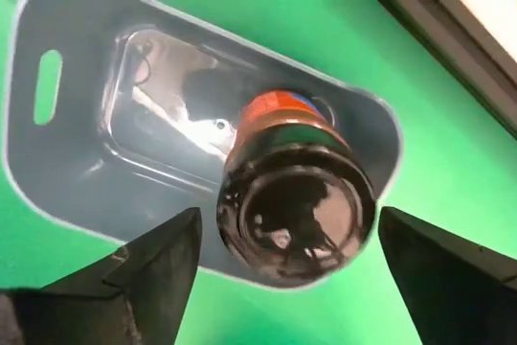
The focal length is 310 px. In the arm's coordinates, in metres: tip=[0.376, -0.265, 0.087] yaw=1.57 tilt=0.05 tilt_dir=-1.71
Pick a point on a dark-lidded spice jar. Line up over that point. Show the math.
Dark-lidded spice jar: at (298, 216)
Going straight down, the gripper lands at: (299, 224)
Error right in the image ~ -0.001 m
Error up in the image ~ 0.016 m
Image right, in the arm's axes = (cos(yaw), sin(yaw)) = (cos(1.57), sin(1.57)) = (0.001, 1.000)
Image up, in the arm's axes = (-sin(yaw), cos(yaw)) = (-1.000, 0.001)
Move = error right * image right + error up * image up = -0.001 * (0.001, 1.000) + 0.016 * (-1.000, 0.001) = (-0.016, -0.001) m
New position = tip + move = (0.376, -0.265) + (-0.016, -0.001) = (0.360, -0.266) m
Distance to move = sqrt((-0.016)**2 + (-0.001)**2) = 0.016 m
Lined up to begin with (within 0.02 m)? 0.016 < 0.02, so yes
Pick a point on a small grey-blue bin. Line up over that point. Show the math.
Small grey-blue bin: at (79, 144)
Going straight down, the gripper lands at: (299, 224)
Error right in the image ~ -0.111 m
Error up in the image ~ 0.013 m
Image right, in the arm's axes = (cos(yaw), sin(yaw)) = (cos(1.57), sin(1.57)) = (0.001, 1.000)
Image up, in the arm's axes = (-sin(yaw), cos(yaw)) = (-1.000, 0.001)
Move = error right * image right + error up * image up = -0.111 * (0.001, 1.000) + 0.013 * (-1.000, 0.001) = (-0.013, -0.111) m
New position = tip + move = (0.376, -0.265) + (-0.013, -0.111) = (0.363, -0.376) m
Distance to move = sqrt((-0.013)**2 + (-0.111)**2) = 0.112 m
Lined up to begin with (within 0.02 m)? 0.112 >= 0.02, so no
